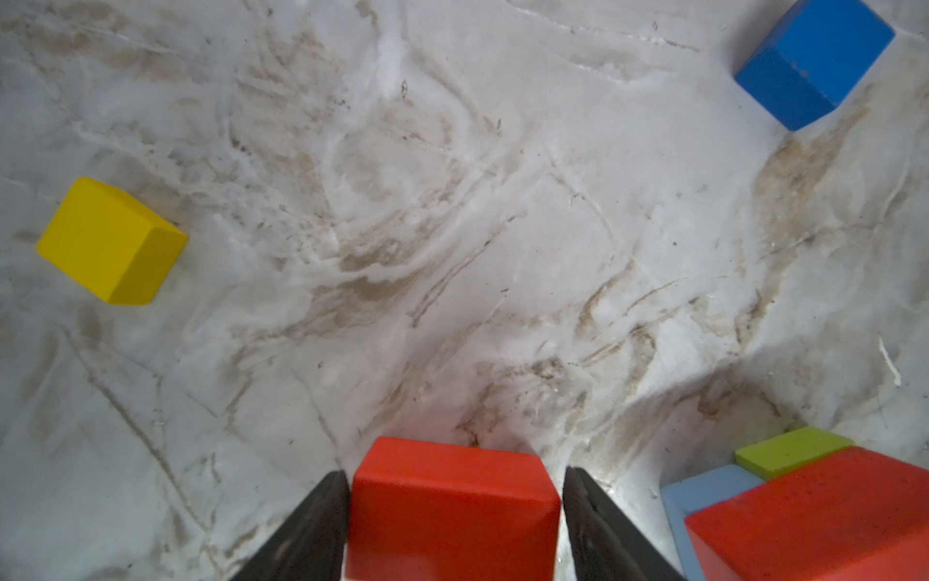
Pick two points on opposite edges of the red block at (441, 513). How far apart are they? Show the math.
Physical size ≈ 5.7 cm
Edge pixels: (351, 507), (558, 523)
Size in the image = √((558 − 351)² + (523 − 507)²) = 208 px
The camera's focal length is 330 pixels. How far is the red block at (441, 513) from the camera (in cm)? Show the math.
Distance from the camera = focal length × physical size ÷ size in the image = 330 × 5.7 ÷ 208 = 9.0 cm
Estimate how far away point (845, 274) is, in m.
0.12
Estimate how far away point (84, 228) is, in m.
0.11
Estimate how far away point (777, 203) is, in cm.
12.1
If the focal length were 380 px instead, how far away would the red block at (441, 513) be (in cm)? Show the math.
Distance from the camera = focal length × physical size ÷ size in the image = 380 × 5.7 ÷ 208 = 10.4 cm
